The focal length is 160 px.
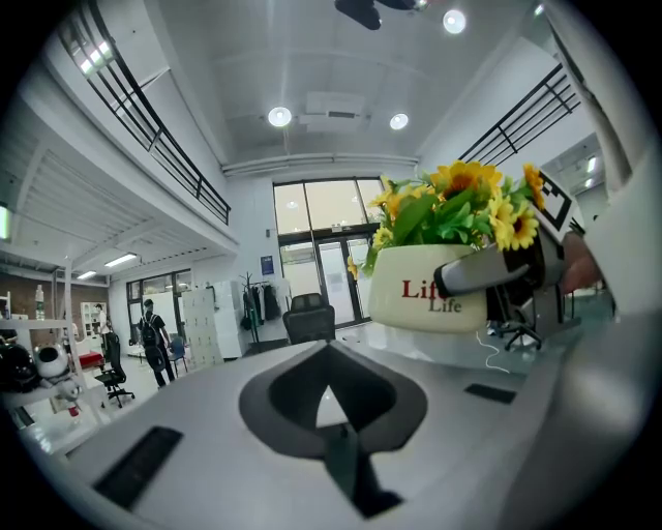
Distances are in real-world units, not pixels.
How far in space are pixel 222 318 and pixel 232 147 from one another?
14.910 ft

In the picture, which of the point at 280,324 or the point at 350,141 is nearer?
the point at 280,324

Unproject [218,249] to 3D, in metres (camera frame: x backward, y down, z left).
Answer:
(-2.949, -0.293, 2.396)

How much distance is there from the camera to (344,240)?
4218 millimetres

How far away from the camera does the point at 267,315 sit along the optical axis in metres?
3.011

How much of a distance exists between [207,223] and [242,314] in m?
2.094

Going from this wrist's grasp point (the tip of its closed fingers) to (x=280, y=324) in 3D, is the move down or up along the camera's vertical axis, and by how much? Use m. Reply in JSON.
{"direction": "down", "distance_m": 1.320}

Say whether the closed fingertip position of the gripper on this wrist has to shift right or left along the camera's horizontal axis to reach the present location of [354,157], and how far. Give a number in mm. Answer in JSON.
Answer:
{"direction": "right", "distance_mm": 714}

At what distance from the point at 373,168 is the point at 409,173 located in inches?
53.66

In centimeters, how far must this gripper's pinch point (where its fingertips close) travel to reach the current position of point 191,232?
288.1

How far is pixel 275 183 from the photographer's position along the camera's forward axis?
4.198 m

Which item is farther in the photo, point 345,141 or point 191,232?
point 345,141

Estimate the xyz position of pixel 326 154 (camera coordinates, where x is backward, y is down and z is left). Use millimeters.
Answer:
(-3760, -2984, 90)

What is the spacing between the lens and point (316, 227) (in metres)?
4.133

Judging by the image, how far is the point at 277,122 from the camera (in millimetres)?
2617

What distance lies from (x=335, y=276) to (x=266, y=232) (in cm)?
209.4

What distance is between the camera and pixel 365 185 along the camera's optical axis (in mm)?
4678

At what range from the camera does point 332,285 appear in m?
3.972

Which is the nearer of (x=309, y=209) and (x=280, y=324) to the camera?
(x=280, y=324)

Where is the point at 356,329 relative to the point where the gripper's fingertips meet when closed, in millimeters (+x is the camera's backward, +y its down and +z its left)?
(-3194, 1432, -589)

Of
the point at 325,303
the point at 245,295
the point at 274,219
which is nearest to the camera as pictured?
the point at 325,303

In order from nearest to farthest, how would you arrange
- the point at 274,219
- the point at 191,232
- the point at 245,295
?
the point at 191,232
the point at 245,295
the point at 274,219

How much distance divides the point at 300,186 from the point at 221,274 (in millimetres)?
3246

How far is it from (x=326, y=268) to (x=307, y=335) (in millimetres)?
2674

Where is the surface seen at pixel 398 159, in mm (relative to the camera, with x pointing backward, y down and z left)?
(-4280, -3379, -2249)

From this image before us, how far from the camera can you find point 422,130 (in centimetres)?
348.2

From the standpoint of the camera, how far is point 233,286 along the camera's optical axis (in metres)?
3.113
